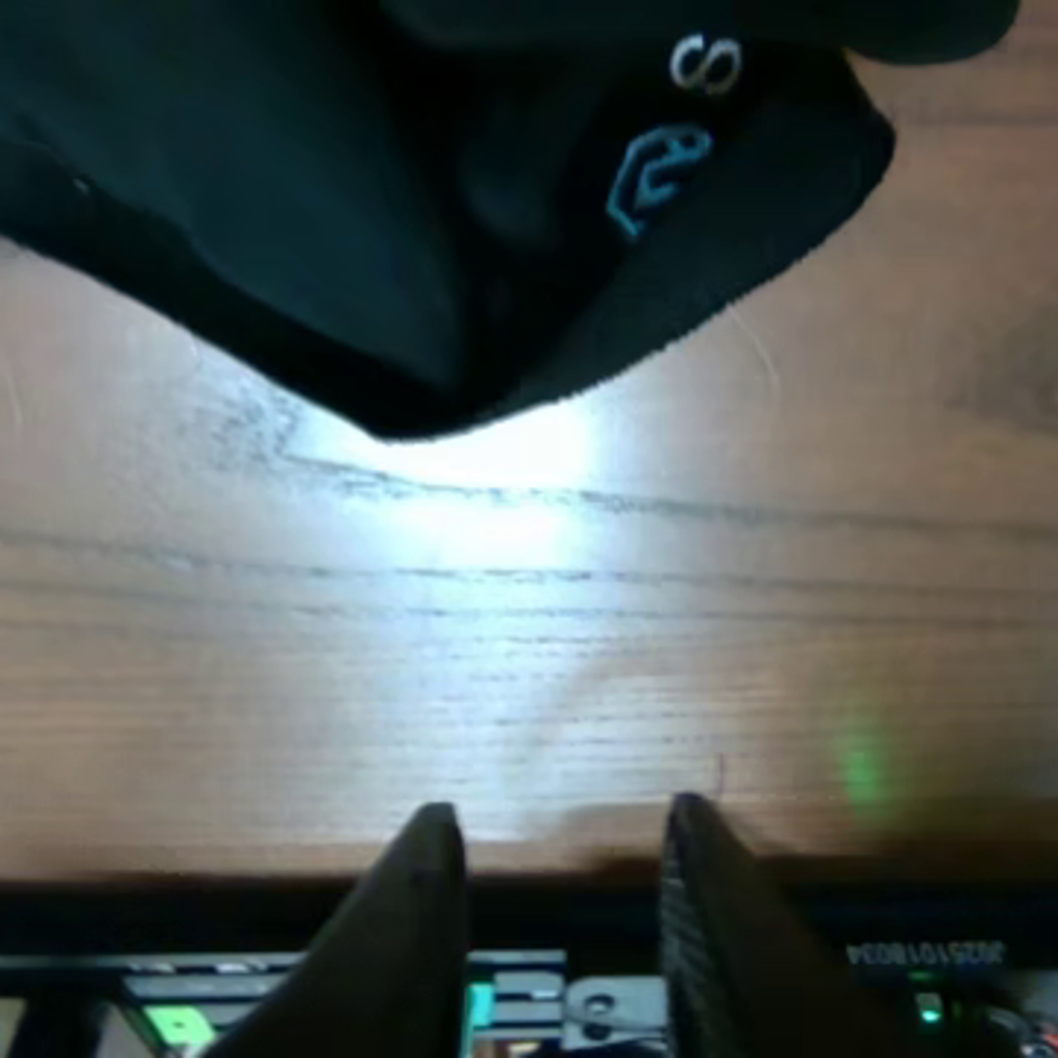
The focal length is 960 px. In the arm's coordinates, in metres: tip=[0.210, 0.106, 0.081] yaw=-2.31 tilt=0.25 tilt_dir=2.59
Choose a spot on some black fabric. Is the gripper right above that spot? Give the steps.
Black fabric: pixel (374, 142)
Spot straight below the gripper: (536, 386)
Error right in the image ≈ -0.020 m
Error up in the image ≈ 0.050 m
Image right, in the arm's axes = (cos(yaw), sin(yaw)) = (cos(-2.31), sin(-2.31)) = (-0.674, -0.739)
Image up, in the arm's axes = (-sin(yaw), cos(yaw)) = (0.739, -0.674)
Move = error right × image right + error up × image up = -0.020 × (-0.674, -0.739) + 0.050 × (0.739, -0.674) = (0.050, -0.019) m
Target = tip + move = (0.210, 0.106) + (0.050, -0.019) = (0.260, 0.087) m
Distance to move = √(0.050² + (-0.019)²) = 0.053 m
Lined up (within 0.02 m)? 0.053 ≥ 0.02, so no
